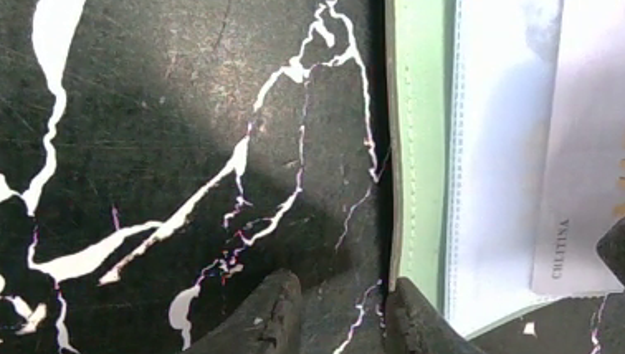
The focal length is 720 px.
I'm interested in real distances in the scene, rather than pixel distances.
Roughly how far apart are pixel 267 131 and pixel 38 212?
42 mm

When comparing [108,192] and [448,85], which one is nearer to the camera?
[108,192]

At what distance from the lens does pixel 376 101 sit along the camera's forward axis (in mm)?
143

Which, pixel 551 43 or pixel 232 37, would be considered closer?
pixel 232 37

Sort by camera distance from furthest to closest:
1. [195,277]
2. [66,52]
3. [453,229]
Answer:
[453,229], [195,277], [66,52]

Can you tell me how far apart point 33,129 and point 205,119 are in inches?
1.11

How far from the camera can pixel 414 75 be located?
14.1 cm

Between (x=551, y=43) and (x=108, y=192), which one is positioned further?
(x=551, y=43)

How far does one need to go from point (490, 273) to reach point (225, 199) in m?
0.075

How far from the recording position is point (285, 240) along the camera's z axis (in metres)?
0.146

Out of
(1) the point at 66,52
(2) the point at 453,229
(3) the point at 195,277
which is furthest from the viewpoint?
(2) the point at 453,229

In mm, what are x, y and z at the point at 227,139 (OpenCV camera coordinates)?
(-15, -7, 131)

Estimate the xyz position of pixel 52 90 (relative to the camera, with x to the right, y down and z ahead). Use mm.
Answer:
(-40, -13, 113)

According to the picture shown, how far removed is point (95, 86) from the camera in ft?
0.381

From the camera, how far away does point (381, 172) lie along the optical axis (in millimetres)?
151

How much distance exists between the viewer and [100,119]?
0.119m

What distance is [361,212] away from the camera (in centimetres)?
15.2

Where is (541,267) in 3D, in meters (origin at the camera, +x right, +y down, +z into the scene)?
(0.059, 0.023, 0.179)

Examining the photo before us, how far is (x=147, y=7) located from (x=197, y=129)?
2.3cm

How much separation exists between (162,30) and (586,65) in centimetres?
9.2

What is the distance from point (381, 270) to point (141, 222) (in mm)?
58

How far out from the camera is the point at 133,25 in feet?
0.378

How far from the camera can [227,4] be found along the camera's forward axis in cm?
12.1
